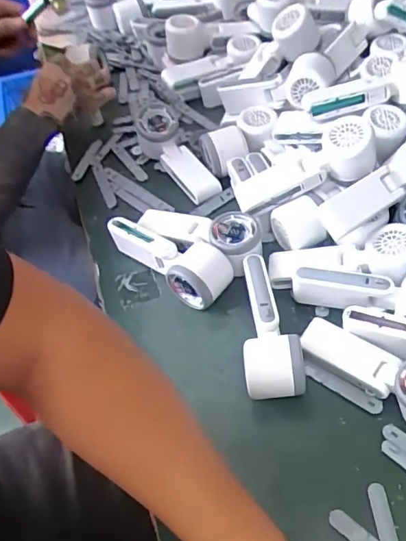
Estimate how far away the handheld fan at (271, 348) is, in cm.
49.2
